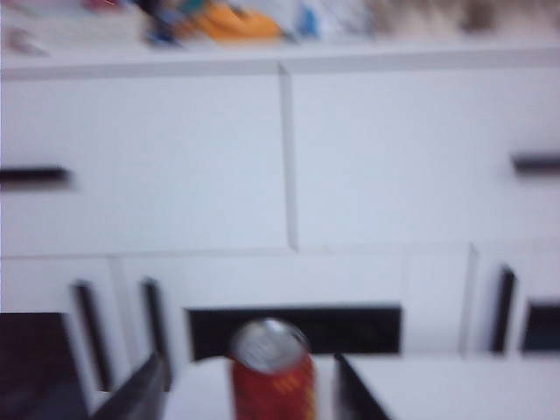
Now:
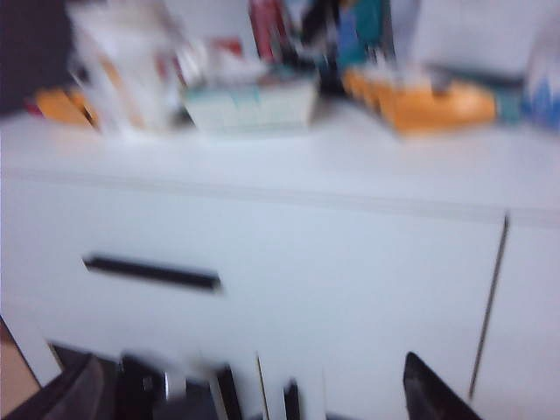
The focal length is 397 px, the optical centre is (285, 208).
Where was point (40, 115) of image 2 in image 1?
out of view
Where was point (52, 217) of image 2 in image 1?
out of view
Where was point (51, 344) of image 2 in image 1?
out of view
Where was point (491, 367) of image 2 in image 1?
[299, 201]
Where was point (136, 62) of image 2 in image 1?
out of view
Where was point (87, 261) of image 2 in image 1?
out of view
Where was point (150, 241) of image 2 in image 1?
out of view
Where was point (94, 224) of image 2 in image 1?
out of view
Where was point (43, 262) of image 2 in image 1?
out of view
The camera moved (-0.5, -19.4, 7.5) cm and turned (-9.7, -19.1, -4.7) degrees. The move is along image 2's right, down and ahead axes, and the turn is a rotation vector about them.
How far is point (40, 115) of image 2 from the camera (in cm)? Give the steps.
Same point in image 1: out of view, so can't triangulate
Estimated depth ≈ 54.8 cm
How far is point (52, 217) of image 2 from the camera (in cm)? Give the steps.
Same point in image 1: out of view, so can't triangulate
Estimated depth ≈ 41.4 cm
